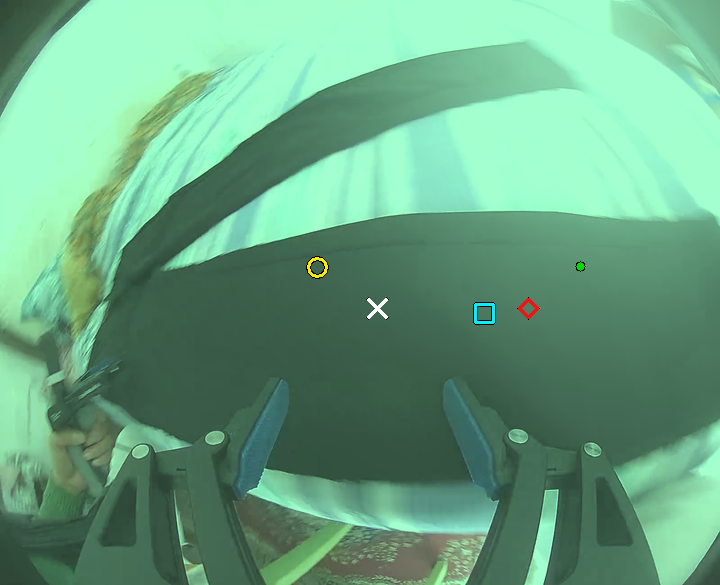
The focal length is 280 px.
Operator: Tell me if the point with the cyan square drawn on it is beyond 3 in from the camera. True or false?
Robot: true
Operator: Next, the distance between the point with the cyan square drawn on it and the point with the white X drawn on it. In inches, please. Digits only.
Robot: 2.1
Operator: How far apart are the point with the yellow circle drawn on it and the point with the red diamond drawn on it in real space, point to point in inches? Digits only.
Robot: 4.8
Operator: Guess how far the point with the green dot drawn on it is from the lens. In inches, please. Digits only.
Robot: 4.2
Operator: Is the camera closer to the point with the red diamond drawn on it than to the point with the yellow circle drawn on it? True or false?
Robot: true
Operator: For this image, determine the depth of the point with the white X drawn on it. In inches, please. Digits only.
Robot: 5.7
